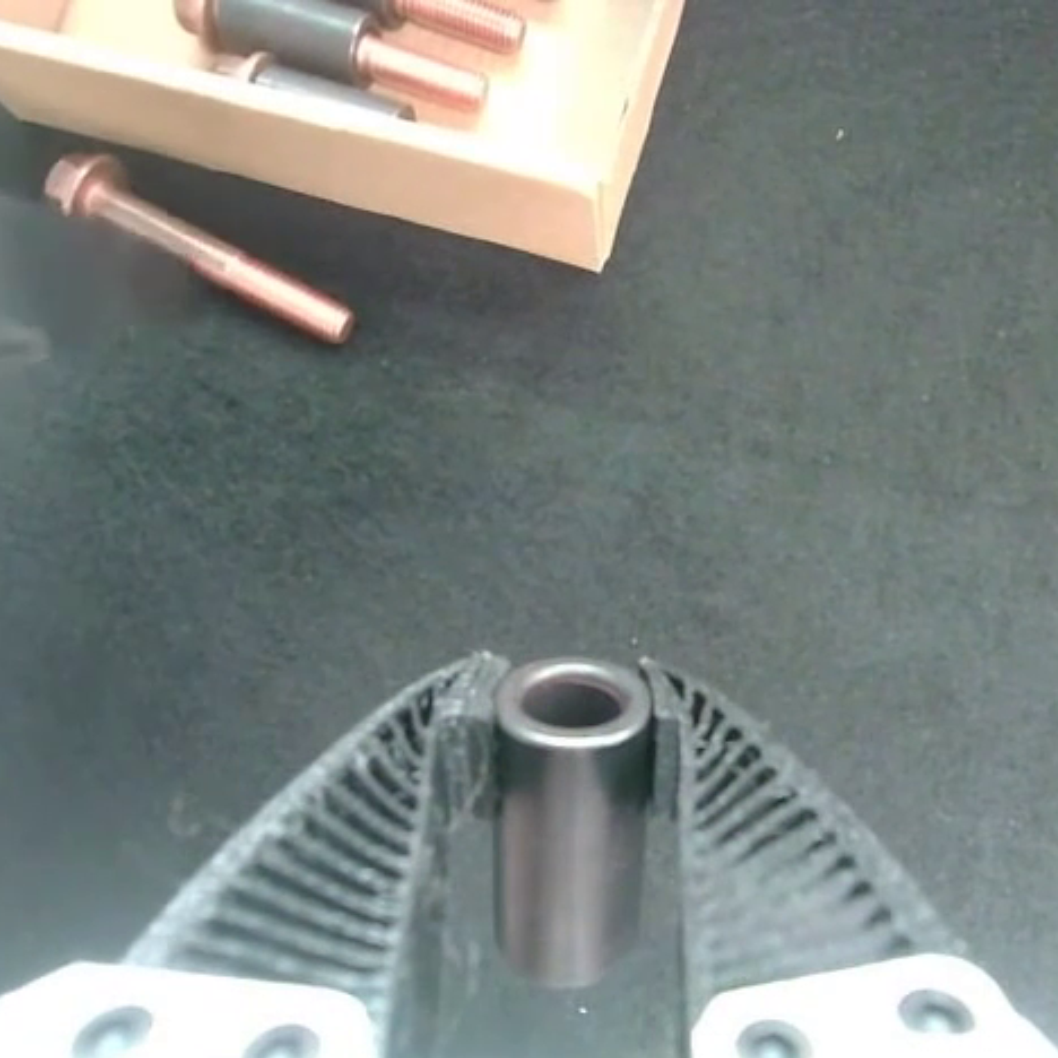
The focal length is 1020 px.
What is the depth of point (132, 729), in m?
0.23
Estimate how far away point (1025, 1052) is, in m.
0.08
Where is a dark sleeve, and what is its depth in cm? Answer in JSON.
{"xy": [568, 839], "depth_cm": 12.1}
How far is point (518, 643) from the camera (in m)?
0.23
